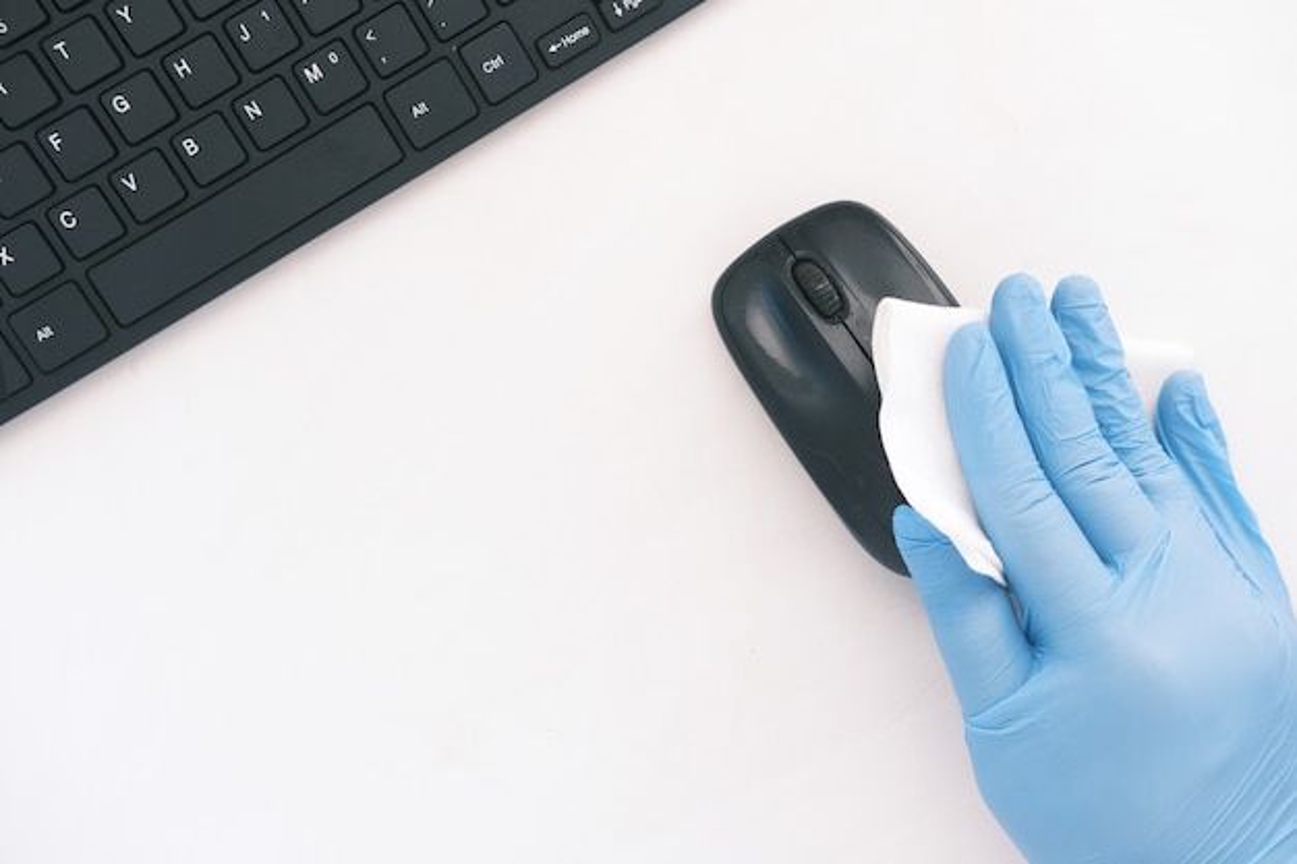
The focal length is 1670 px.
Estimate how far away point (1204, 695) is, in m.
0.45
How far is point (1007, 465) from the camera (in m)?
0.44
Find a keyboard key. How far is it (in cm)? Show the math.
Location: (247, 216)
Edge pixels: (106, 299), (388, 133)
Size in the image = √((388 - 106)² + (299 - 133)²) = 327 px
Real size ≈ 8.7 cm
Depth = focal length × real size / size in the image = 1670 × 8.7 / 327 = 44.4 cm
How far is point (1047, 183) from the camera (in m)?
0.47
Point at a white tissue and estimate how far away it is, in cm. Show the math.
Location: (931, 425)
Edge pixels: (885, 438), (1179, 347)
Size in the image = √((1179 - 885)² + (438 - 347)²) = 308 px
Real size ≈ 8.1 cm
Depth = focal length × real size / size in the image = 1670 × 8.1 / 308 = 43.9 cm
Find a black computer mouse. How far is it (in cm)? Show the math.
Location: (825, 351)
Edge pixels: (809, 214), (875, 558)
Size in the image = √((875 - 809)² + (558 - 214)²) = 350 px
Real size ≈ 9.5 cm
Depth = focal length × real size / size in the image = 1670 × 9.5 / 350 = 45.3 cm
